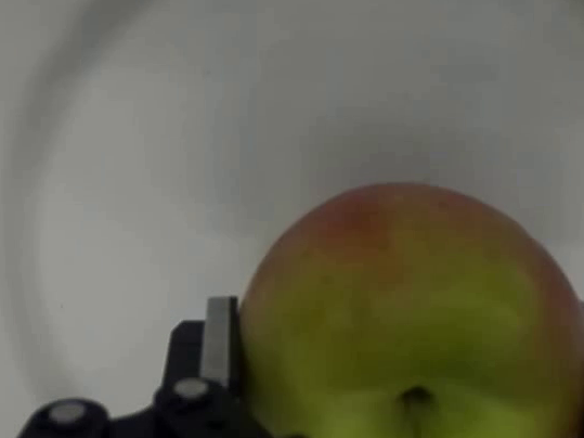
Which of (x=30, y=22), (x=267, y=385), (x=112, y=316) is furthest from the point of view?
(x=112, y=316)

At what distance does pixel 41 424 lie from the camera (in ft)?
0.362

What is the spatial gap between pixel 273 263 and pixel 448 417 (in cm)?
4.3

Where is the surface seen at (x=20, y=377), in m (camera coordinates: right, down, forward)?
(-0.072, 0.042, 0.191)

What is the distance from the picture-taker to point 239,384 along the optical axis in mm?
132

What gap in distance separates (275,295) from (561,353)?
53 mm

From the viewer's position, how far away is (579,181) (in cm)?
17.8

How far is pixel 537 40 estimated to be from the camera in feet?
0.563

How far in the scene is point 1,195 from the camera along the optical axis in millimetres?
181

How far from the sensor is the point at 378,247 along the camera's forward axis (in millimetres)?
136

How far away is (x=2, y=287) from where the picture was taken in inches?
7.34

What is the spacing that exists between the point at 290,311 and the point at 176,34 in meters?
0.076

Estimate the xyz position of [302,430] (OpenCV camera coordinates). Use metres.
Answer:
(0.002, 0.039, 0.135)

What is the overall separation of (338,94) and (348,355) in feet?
0.231

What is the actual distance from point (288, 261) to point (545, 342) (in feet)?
0.158

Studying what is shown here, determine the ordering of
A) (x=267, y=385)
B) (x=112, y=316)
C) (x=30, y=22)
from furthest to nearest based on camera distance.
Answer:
(x=112, y=316) > (x=30, y=22) > (x=267, y=385)

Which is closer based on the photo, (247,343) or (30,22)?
(247,343)

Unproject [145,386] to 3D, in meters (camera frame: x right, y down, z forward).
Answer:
(-0.039, 0.045, 0.196)

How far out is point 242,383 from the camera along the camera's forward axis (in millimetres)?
145

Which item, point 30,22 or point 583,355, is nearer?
point 583,355

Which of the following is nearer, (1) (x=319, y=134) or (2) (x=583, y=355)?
(2) (x=583, y=355)

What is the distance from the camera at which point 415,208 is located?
143mm
